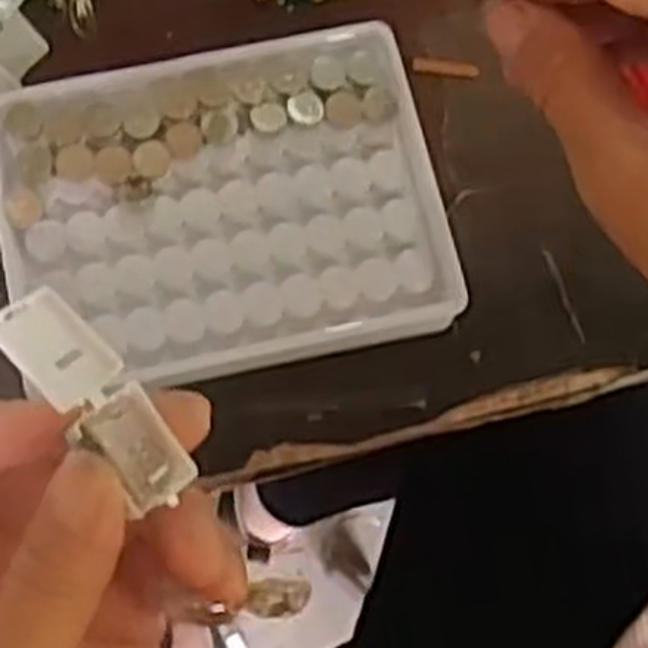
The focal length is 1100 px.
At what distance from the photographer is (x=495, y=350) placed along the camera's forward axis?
356 millimetres

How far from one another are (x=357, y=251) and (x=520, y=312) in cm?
6.1

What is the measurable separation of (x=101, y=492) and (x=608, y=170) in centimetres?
13.7

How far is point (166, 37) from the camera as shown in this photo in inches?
14.25

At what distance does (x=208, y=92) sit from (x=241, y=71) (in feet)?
0.043

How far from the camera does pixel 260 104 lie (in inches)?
13.03

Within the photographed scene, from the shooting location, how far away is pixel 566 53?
27.2cm

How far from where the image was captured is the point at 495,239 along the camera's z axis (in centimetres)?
35.9

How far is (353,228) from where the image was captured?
0.331m

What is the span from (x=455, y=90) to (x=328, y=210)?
0.069 m

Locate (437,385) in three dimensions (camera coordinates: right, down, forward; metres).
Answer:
(0.035, 0.019, 0.353)

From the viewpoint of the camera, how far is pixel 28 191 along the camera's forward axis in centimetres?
31.9

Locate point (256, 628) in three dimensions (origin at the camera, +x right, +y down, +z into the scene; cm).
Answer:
(-6.1, 26.3, 99.8)

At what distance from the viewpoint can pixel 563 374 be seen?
0.358 metres

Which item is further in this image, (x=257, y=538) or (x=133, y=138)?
(x=257, y=538)

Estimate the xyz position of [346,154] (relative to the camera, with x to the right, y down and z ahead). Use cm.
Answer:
(0.7, -5.2, 33.8)

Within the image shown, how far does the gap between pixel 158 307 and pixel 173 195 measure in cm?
3.4

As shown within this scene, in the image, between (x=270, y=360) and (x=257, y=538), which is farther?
(x=257, y=538)

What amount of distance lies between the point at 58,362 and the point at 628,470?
1.258 feet

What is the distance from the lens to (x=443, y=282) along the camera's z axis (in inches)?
13.12
